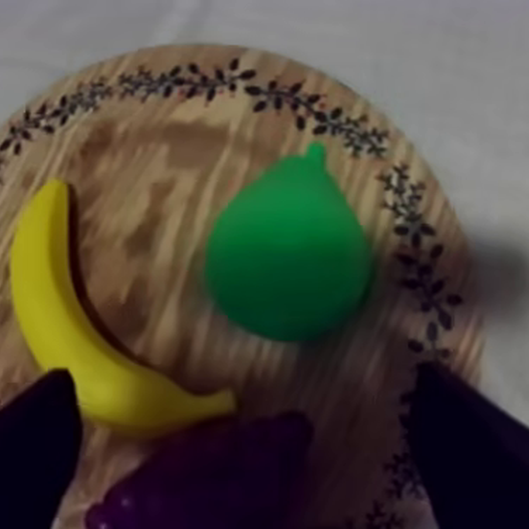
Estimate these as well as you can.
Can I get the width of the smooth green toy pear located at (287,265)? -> 2.4 in.
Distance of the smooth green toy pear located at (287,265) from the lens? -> 7.6 in.
